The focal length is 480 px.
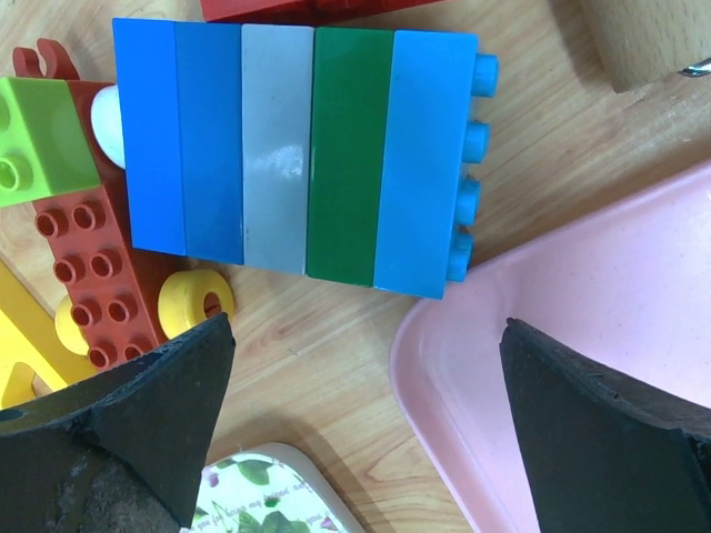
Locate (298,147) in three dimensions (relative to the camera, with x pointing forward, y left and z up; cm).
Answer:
(12.4, 1.5, 3.1)

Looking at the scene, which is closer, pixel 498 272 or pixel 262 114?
pixel 262 114

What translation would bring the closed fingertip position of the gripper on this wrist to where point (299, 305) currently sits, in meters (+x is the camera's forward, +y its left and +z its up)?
(0.026, 0.024, 0.005)

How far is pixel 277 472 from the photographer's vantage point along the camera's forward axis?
0.654ft

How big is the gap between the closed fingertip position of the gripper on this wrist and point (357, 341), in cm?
2.4

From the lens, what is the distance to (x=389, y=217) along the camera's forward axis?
0.400 feet

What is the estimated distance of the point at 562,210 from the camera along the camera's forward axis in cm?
13.9

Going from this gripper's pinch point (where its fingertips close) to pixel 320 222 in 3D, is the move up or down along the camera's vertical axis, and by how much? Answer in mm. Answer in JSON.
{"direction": "up", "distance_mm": 30}

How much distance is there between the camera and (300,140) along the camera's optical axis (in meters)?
0.12

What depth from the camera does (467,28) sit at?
0.431 ft

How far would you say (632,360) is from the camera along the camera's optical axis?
0.472ft

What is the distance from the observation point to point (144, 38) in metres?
0.13

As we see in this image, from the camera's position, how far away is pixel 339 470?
0.19 metres

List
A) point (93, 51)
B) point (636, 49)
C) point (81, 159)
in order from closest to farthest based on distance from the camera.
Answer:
point (636, 49)
point (81, 159)
point (93, 51)

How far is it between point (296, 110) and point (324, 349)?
3.53 inches

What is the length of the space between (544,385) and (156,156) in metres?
0.12

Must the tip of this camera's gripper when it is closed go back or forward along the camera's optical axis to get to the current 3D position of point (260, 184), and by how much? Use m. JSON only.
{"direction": "back", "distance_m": 0.019}

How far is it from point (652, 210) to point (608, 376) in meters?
0.06

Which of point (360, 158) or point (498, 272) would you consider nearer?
point (360, 158)

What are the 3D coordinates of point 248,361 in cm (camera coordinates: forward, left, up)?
(19.0, 4.2, -3.7)

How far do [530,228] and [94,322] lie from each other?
0.482 ft

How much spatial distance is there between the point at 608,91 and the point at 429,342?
92 millimetres

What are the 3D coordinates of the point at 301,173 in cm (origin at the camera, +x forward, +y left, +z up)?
(12.6, 1.4, 2.4)

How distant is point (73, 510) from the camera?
2.75 inches

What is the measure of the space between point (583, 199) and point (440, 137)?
0.173ft

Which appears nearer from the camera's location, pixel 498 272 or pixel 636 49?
pixel 636 49

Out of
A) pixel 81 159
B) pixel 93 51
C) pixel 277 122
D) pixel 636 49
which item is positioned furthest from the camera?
pixel 93 51
